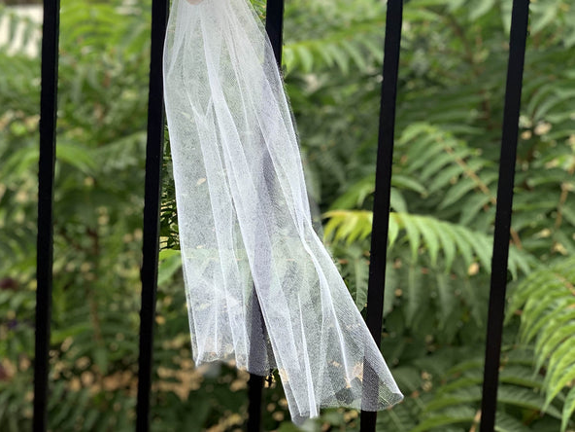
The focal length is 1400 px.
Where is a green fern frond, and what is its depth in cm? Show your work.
Location: (418, 237)
Edges: (326, 218), (517, 261)
Apparent size = √((517 - 326)² + (261 - 218)²) = 196 px
Physical size ≈ 28.4 cm
Depth = focal length · physical size / apparent size = 1400 · 28.4 / 196 = 202.9 cm
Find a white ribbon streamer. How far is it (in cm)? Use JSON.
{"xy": [233, 102], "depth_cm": 138.7}
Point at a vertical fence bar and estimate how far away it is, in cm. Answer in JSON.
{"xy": [278, 52], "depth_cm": 147.1}
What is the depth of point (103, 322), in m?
2.795
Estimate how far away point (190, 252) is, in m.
1.388
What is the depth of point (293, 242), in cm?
138.0
